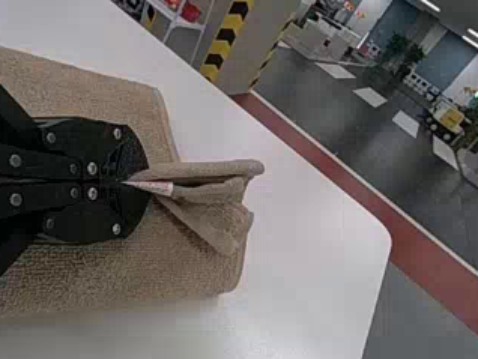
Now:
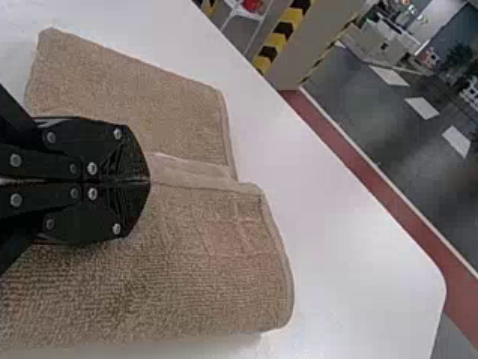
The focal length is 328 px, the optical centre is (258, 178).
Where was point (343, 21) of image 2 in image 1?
[282, 22]
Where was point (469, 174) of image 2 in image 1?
[422, 153]
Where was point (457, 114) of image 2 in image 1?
[404, 99]
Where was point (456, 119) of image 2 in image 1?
[403, 104]
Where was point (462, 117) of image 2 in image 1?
[408, 102]
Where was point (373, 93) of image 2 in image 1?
[323, 88]
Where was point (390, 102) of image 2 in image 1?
[339, 95]
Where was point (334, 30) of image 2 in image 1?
[275, 32]
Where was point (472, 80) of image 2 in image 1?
[412, 66]
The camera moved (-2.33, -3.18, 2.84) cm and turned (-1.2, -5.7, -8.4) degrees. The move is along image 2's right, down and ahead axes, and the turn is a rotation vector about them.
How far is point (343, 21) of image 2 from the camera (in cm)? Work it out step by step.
Match in image 1: (282, 22)
Lens distortion: small
With the camera's turn undone = (282, 22) rotated by (1.2, 5.7, 8.4) degrees = (339, 19)
Disparity in x = 339 − 343 = -4 px, too small to triangulate
Estimated depth ≈ 258.7 cm
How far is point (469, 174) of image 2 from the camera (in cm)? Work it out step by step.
Match in image 1: (422, 153)
Lens distortion: small
With the camera's turn undone = (422, 153) rotated by (1.2, 5.7, 8.4) degrees = (468, 173)
Disparity in x = 468 − 469 = -1 px, too small to triangulate
Estimated depth ≈ 506.5 cm
